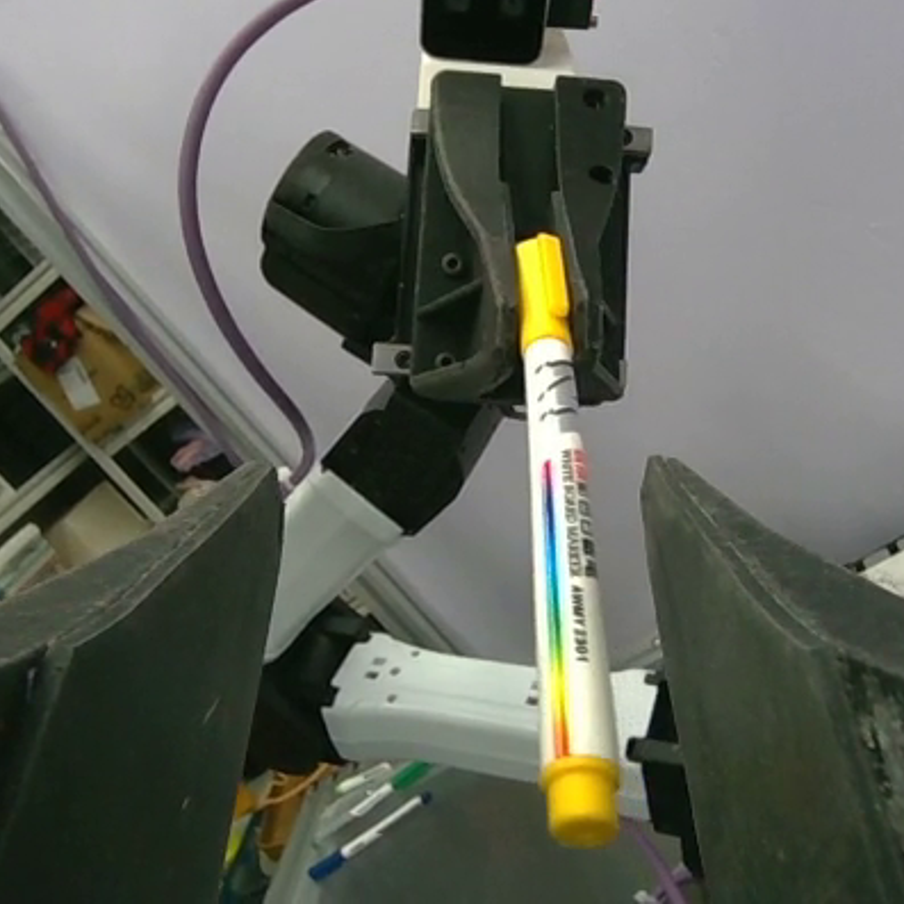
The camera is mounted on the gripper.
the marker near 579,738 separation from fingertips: 4.7 centimetres
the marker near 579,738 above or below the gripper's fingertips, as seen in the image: below
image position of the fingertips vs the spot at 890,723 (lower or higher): higher
